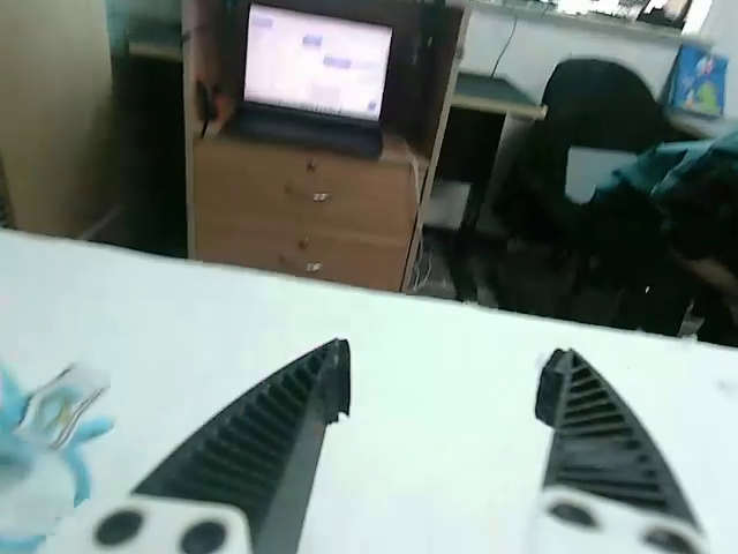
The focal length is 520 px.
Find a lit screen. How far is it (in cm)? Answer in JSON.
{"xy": [316, 69], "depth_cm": 124.6}
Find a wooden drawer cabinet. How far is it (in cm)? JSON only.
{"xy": [306, 214], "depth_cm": 123.8}
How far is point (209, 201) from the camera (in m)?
1.208
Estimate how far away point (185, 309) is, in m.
0.361
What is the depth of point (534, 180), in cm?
175.2
